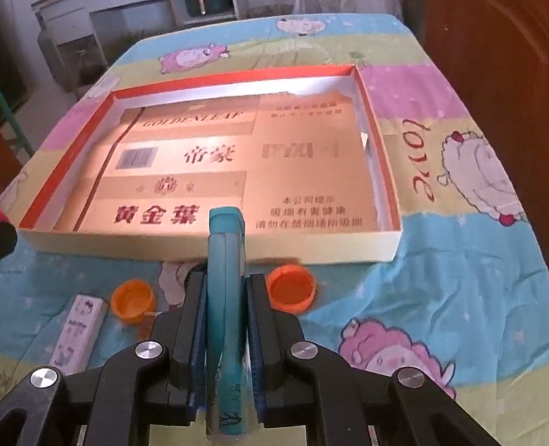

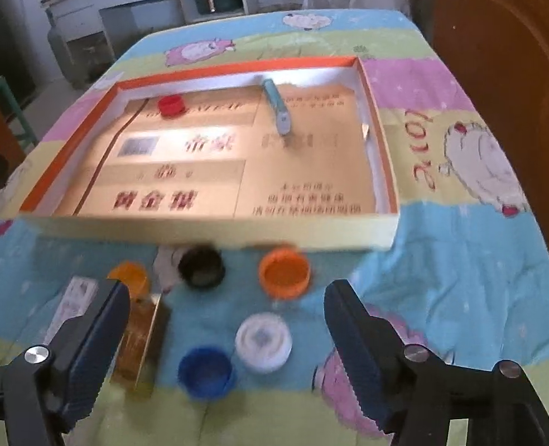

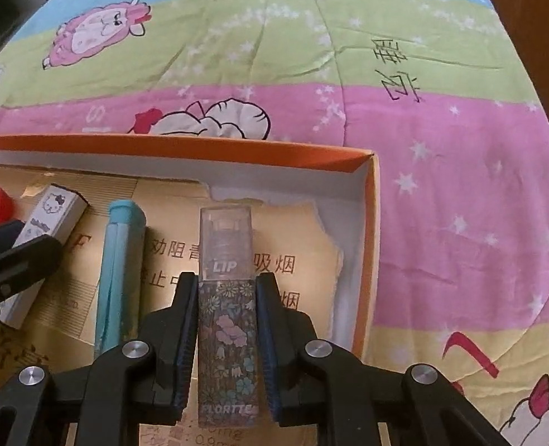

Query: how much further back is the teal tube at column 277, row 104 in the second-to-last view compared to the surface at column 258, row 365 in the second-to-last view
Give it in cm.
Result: 12.8 cm
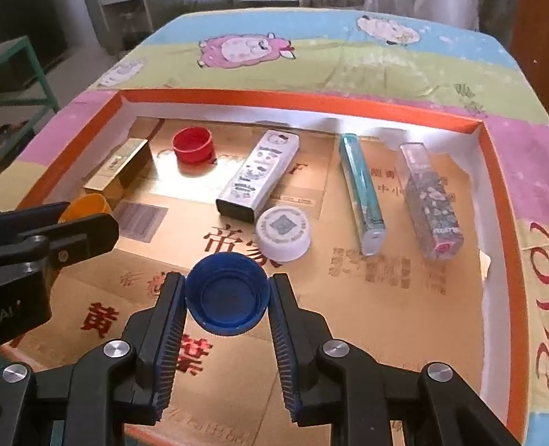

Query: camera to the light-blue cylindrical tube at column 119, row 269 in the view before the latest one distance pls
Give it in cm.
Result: 12.0 cm
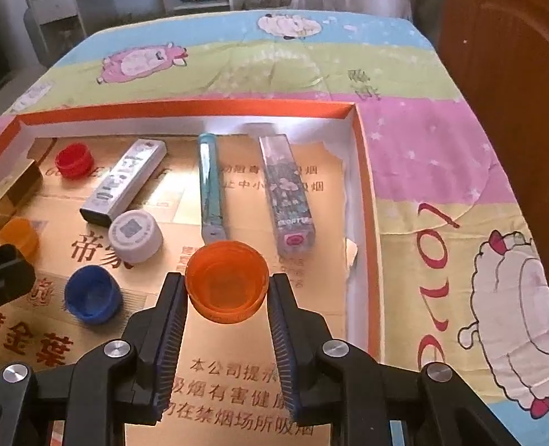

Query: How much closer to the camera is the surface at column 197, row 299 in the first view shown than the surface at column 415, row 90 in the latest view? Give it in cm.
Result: 20.3 cm
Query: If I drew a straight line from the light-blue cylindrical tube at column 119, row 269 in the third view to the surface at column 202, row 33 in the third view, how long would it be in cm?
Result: 18.6 cm
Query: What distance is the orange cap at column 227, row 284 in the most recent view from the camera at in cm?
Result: 12.4 cm
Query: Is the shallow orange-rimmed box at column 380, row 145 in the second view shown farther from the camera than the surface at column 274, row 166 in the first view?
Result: Nope
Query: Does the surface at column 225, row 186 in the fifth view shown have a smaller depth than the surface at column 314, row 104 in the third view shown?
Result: Nope
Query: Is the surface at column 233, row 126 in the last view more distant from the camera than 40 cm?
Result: Nope
